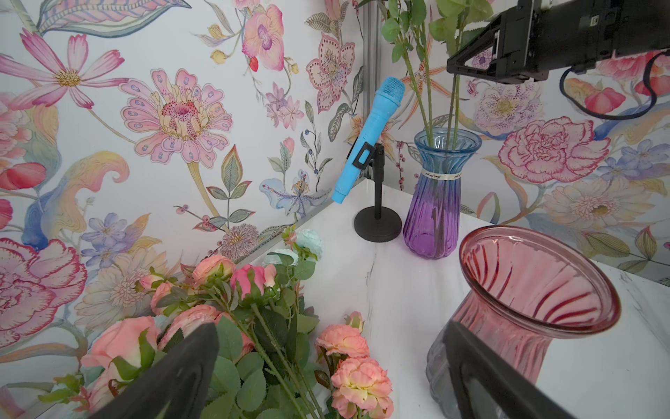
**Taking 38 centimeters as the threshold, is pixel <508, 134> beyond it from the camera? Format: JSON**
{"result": true}

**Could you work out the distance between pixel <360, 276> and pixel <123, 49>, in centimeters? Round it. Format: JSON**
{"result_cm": 48}

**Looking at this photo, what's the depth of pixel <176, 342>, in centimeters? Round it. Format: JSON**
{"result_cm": 27}

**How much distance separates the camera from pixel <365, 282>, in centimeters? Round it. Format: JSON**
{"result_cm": 44}

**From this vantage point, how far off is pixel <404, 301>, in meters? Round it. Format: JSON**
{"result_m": 0.40}

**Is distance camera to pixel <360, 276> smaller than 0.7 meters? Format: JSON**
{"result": true}

